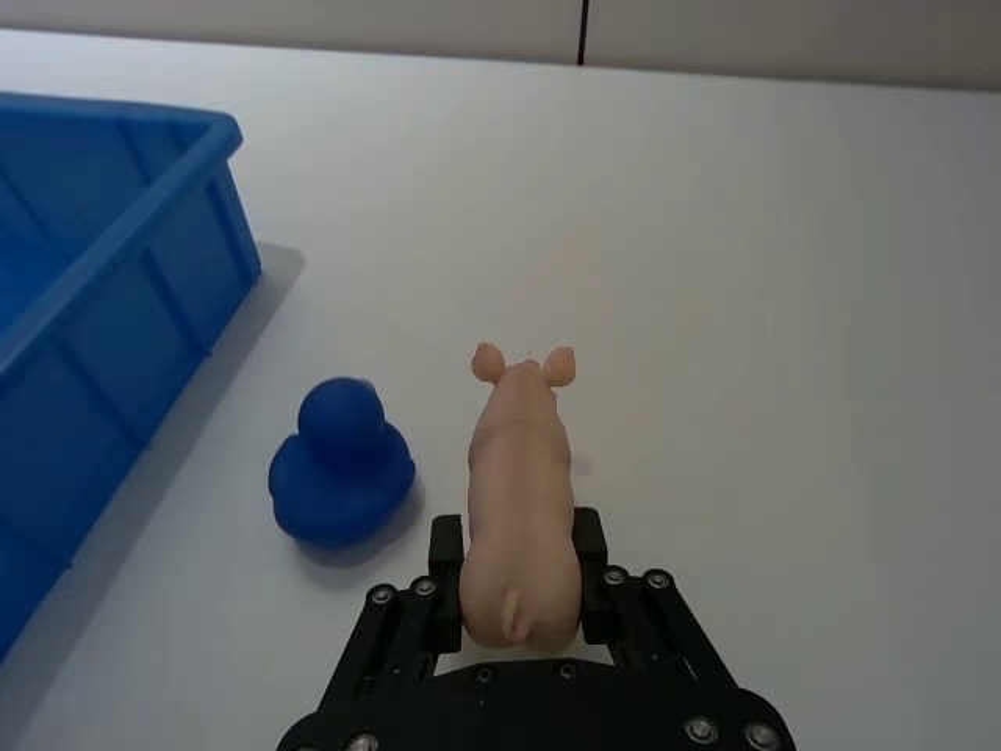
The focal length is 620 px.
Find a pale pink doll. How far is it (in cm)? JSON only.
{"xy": [516, 487], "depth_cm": 15.5}
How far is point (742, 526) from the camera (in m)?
0.202
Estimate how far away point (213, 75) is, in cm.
43.7
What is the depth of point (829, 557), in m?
0.195
